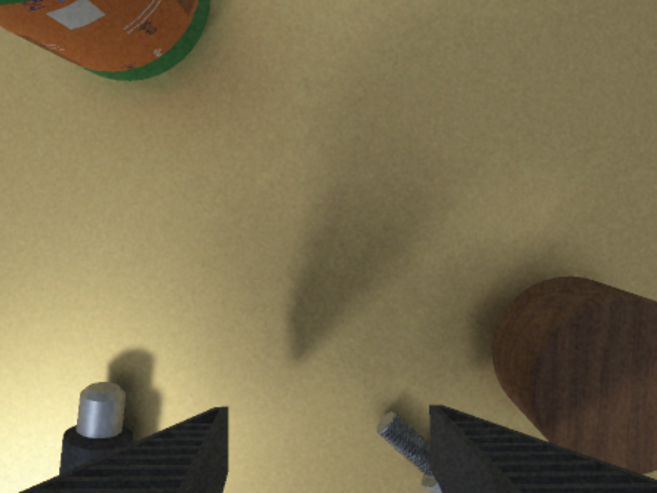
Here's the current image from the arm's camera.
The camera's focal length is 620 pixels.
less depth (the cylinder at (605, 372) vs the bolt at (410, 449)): The cylinder
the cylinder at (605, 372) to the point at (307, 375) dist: 8 centimeters
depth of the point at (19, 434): 18 centimeters
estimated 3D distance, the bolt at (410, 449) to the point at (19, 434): 12 centimeters
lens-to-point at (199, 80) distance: 17 centimeters
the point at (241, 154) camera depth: 18 centimeters
